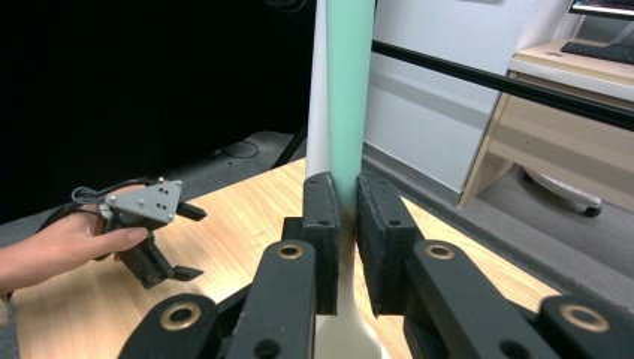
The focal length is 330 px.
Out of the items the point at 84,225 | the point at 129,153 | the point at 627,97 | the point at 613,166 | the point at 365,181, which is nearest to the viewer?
the point at 365,181

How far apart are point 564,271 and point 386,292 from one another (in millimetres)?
1621

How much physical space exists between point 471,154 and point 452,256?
1.610m

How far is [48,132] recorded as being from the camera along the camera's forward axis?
50.15 inches

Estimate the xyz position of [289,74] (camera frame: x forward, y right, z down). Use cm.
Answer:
(193.5, -16.1, -62.6)

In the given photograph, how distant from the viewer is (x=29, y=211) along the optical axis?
136.8 cm

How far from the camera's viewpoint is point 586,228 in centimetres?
154.7

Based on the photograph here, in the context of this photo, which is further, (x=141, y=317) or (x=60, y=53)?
(x=60, y=53)

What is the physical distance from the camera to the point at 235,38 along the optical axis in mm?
1599

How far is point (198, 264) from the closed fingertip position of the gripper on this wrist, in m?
0.432

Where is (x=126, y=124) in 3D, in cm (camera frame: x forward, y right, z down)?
(145.9, -85.8, -24.5)

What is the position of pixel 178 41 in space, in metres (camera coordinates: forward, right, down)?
(1.430, -0.609, -0.610)

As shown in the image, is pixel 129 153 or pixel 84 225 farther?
pixel 129 153

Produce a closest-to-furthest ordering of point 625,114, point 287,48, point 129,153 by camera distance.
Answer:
point 625,114
point 129,153
point 287,48

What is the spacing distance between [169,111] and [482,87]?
1423 millimetres

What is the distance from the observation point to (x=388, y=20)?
62.27 inches

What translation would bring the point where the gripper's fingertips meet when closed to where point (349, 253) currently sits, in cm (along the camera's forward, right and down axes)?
(0.3, 0.3, 2.0)

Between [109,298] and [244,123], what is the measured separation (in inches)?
61.08

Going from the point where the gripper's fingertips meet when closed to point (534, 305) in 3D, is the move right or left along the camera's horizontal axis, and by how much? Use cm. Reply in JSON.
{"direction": "right", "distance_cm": 30.1}

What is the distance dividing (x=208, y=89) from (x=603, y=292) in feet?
6.265

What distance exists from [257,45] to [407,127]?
2.965ft

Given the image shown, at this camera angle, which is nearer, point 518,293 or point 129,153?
point 518,293

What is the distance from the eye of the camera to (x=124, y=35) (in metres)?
1.281

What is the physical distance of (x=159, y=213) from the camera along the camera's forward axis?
36.1cm

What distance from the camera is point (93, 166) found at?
1451 millimetres

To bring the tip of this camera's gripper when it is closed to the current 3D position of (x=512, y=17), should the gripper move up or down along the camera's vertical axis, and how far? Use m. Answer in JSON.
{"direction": "up", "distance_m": 0.597}

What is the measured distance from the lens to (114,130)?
1.436m
